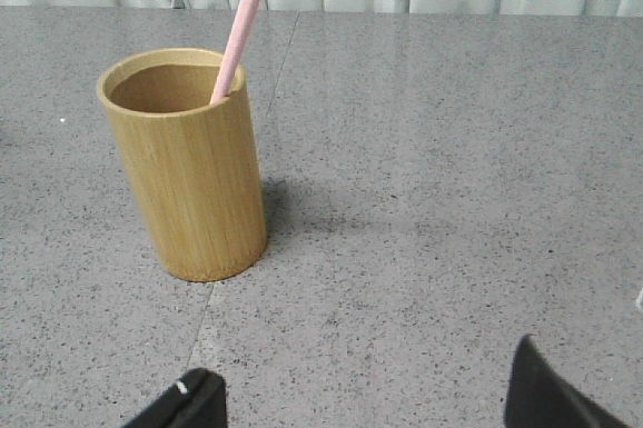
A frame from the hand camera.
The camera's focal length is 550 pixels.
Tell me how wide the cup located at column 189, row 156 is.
7.8 centimetres
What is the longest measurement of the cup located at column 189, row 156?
14.9 centimetres
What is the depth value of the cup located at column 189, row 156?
30.6 centimetres
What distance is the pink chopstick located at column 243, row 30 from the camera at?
27.1 centimetres
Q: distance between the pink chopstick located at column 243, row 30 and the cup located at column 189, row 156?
7.5 centimetres
